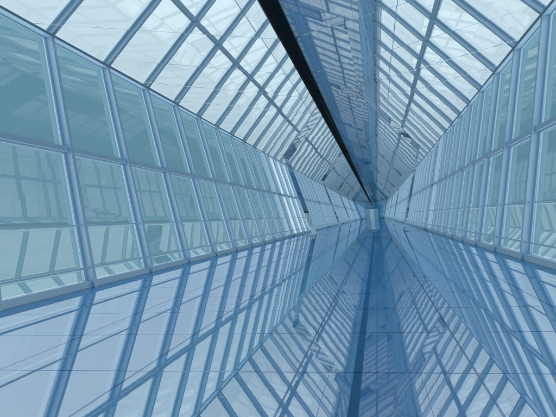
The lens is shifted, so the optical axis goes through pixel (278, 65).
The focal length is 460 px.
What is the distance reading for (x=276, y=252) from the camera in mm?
12768

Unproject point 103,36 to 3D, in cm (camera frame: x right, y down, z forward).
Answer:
(-321, -53, 849)

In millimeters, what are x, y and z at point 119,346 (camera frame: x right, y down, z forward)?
(-1220, 2159, 3533)

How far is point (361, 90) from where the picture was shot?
11.2 metres

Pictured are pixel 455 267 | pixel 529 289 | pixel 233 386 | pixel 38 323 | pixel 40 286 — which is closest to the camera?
pixel 233 386

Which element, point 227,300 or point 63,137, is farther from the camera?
point 63,137

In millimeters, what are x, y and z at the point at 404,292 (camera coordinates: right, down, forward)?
(1438, 2594, 5238)

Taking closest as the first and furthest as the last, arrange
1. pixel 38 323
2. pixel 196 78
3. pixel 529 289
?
pixel 38 323 < pixel 529 289 < pixel 196 78

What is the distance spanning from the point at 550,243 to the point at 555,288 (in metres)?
19.6

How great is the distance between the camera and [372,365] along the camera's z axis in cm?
277

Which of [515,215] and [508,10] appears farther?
[515,215]

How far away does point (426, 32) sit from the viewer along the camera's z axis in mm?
8455

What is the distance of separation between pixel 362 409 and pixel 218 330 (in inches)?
80.8

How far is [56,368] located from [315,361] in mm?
1710

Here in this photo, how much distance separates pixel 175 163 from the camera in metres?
33.6

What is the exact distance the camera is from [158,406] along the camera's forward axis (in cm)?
231

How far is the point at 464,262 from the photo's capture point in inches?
314

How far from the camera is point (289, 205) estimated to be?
2503cm

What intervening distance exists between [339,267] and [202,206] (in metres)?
6.11

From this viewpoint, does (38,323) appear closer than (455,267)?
Yes

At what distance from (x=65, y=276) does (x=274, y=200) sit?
57.9 feet

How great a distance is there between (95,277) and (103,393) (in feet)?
17.8

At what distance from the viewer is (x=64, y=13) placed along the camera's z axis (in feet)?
24.8
